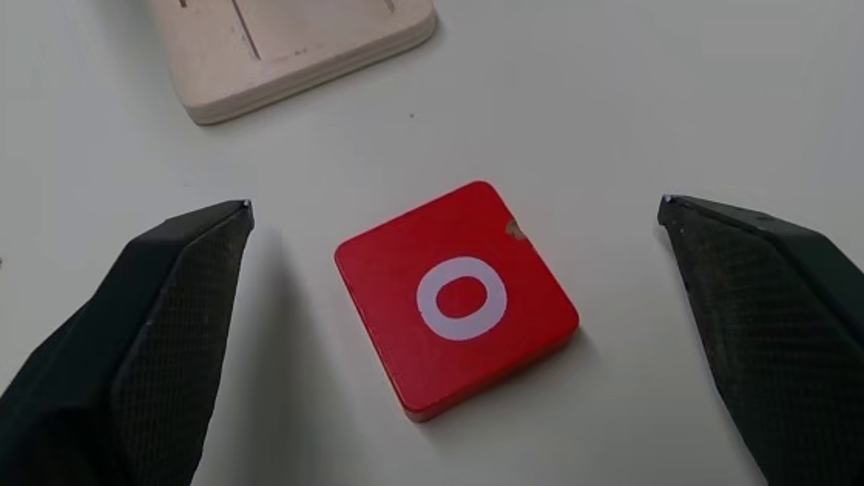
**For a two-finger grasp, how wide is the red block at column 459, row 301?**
~1.3 inches

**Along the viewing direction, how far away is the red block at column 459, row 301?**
~4.1 inches

